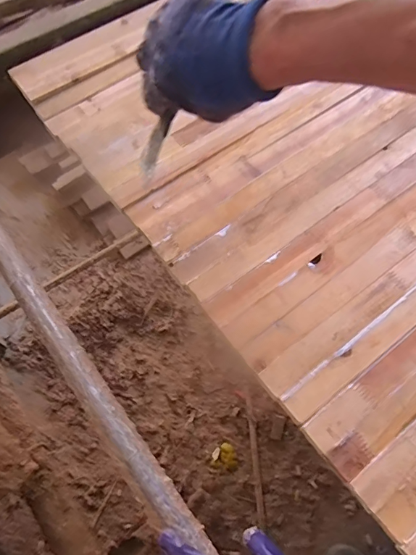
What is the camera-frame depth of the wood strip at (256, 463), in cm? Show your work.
Edge pixels: (249, 396), (262, 529)
Actual size parallel to the image plane: about 36.3 cm
Size in the image = sqrt((262 - 249)^2 + (529 - 396)^2) = 134 px
Focal length: about 420 px
Depth = focal length * actual size / size in the image = 420 * 36.3 / 134 = 113.8 cm
